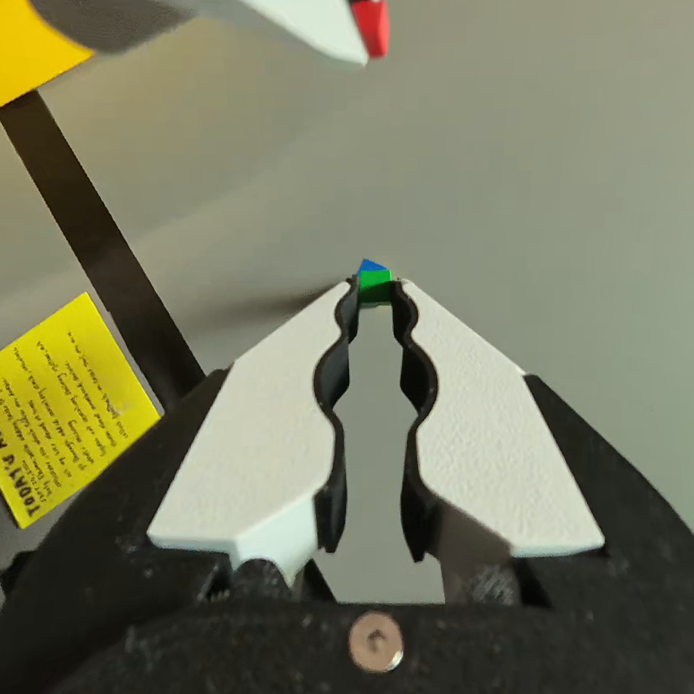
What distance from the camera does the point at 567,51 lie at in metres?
0.20

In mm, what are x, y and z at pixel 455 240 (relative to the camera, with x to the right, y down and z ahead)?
(50, -49, 202)

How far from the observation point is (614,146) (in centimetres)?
19.4

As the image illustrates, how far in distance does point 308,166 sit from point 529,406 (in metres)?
0.17

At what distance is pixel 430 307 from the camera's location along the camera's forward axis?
114 millimetres

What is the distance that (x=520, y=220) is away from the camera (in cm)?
19.8

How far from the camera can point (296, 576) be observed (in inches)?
7.70

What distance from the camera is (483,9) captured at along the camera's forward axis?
20.8cm

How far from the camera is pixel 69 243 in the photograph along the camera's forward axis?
0.23m

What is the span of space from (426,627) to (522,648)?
0.41 inches

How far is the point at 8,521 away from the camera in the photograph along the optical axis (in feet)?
0.73

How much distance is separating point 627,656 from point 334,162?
208mm

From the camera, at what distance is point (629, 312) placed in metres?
0.19

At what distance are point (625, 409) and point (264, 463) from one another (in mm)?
168

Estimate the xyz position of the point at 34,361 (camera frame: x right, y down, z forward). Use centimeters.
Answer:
(-14.5, 0.5, 22.9)

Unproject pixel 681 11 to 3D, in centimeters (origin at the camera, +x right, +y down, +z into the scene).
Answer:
(15.5, -15.5, 19.3)
